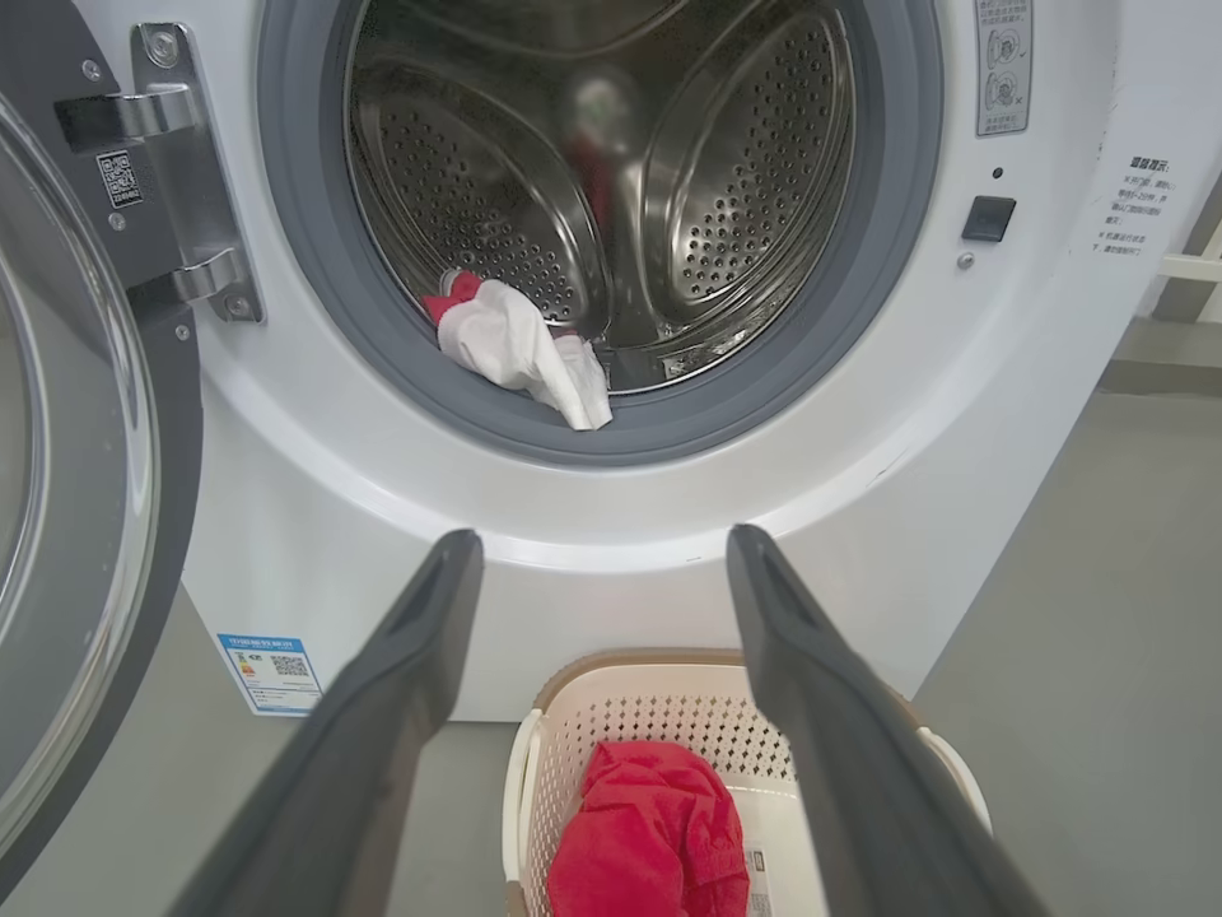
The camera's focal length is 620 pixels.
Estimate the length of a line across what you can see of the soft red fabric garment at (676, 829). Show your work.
Real span ≈ 13.4 cm
Edge pixels: (567, 829), (740, 829)
Span in pixels = 740 - 567 = 173 px
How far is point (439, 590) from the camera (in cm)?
9.1
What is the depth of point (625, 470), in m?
0.421
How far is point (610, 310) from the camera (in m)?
0.442
